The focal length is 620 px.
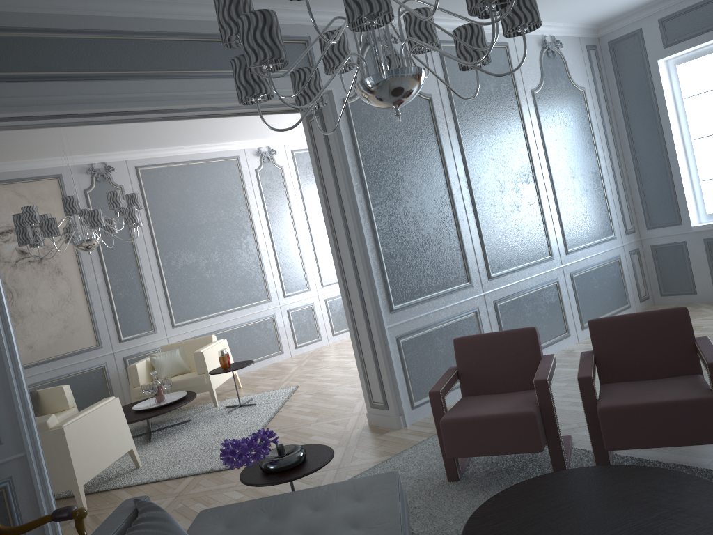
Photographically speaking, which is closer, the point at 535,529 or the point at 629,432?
the point at 535,529

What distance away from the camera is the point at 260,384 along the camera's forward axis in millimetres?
6483

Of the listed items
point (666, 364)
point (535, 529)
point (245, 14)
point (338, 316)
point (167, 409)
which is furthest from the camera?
point (338, 316)

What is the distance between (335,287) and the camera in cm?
826

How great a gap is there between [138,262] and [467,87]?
4024 millimetres

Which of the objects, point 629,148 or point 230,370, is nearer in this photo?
point 230,370

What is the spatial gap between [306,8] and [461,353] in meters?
2.30

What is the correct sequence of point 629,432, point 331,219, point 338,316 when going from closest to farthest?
1. point 629,432
2. point 331,219
3. point 338,316

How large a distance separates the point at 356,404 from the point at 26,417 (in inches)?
102

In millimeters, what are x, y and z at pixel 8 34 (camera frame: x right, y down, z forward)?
(-1620, -1035, 2876)

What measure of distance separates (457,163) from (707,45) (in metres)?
2.72

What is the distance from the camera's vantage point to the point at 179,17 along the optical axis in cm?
340

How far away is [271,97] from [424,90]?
262 cm

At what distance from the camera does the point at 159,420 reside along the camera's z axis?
19.0ft

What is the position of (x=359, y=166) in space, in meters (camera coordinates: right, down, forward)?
(0.02, -0.59, 4.04)

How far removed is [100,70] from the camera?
3114 millimetres

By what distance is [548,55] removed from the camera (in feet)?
17.9

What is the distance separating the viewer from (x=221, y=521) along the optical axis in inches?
89.4

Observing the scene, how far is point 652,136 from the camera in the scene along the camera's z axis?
5.77 metres

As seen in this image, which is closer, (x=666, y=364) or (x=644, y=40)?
(x=666, y=364)

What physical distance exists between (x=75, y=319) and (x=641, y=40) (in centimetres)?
611

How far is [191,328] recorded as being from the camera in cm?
701

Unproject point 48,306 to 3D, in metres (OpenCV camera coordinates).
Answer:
(-3.07, 0.49, 6.16)
